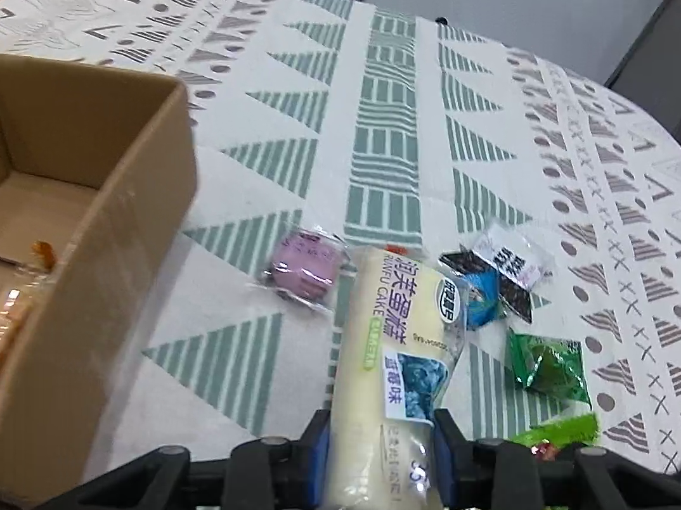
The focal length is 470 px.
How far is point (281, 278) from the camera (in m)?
0.259
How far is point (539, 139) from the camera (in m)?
0.452
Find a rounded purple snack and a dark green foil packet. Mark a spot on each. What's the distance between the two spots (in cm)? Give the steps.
Rounded purple snack: at (304, 264), depth ~ 26.2 cm
Dark green foil packet: at (548, 370), depth ~ 26.9 cm
Offset across the image ~ 15.6 cm
Depth offset = 26.9 - 26.2 = 0.7 cm
Distance = sqrt(offset across the image**2 + depth offset**2) = sqrt(15.6**2 + 0.7**2) = 15.6 cm
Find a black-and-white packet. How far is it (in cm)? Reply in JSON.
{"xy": [506, 264], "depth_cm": 30.0}
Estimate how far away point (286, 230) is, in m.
0.298
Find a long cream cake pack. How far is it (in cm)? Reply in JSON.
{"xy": [400, 367], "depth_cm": 14.8}
